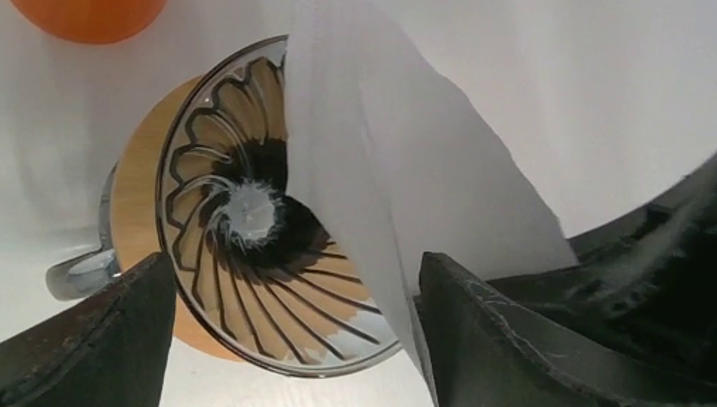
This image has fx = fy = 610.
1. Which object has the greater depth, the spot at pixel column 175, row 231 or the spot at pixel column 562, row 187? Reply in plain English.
Comparing the spot at pixel column 562, row 187 and the spot at pixel column 175, row 231, the more distant object is the spot at pixel column 562, row 187.
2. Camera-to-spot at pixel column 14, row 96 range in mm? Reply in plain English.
The estimated depth of the spot at pixel column 14, row 96 from the camera is 293 mm.
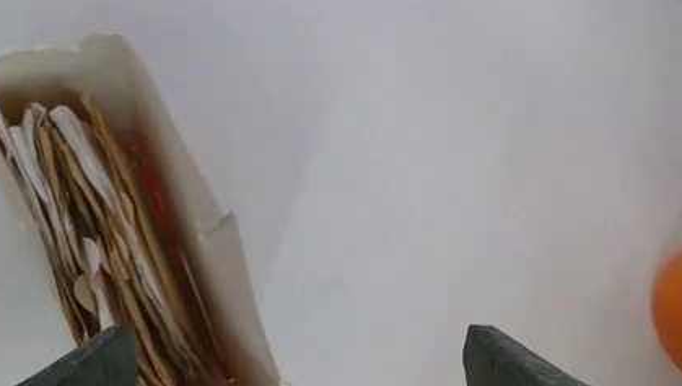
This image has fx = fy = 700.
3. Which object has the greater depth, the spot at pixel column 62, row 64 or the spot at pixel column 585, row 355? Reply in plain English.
Comparing the spot at pixel column 585, row 355 and the spot at pixel column 62, row 64, the more distant object is the spot at pixel column 585, row 355.
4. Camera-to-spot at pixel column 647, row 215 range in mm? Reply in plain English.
The estimated depth of the spot at pixel column 647, row 215 from the camera is 451 mm.
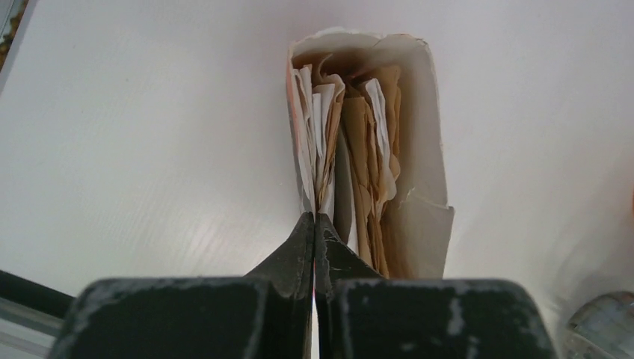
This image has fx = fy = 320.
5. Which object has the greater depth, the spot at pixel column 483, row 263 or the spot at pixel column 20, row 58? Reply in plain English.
Comparing the spot at pixel column 20, row 58 and the spot at pixel column 483, row 263, the more distant object is the spot at pixel column 483, row 263.
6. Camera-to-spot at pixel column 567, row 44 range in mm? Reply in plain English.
The estimated depth of the spot at pixel column 567, row 44 from the camera is 261 mm.
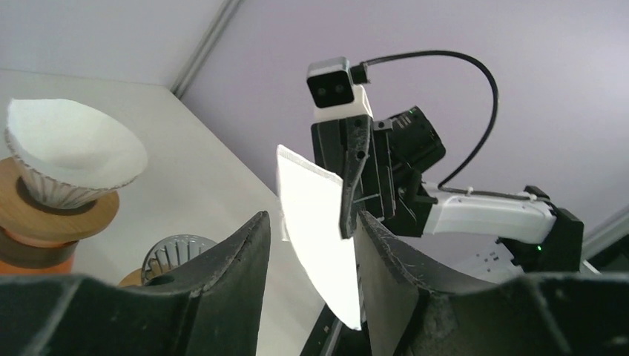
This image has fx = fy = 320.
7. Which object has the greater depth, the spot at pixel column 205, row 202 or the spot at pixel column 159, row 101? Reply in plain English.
Comparing the spot at pixel column 159, row 101 and the spot at pixel column 205, row 202, the more distant object is the spot at pixel column 159, row 101.
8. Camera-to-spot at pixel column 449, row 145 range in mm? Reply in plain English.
The estimated depth of the spot at pixel column 449, row 145 from the camera is 769 mm.
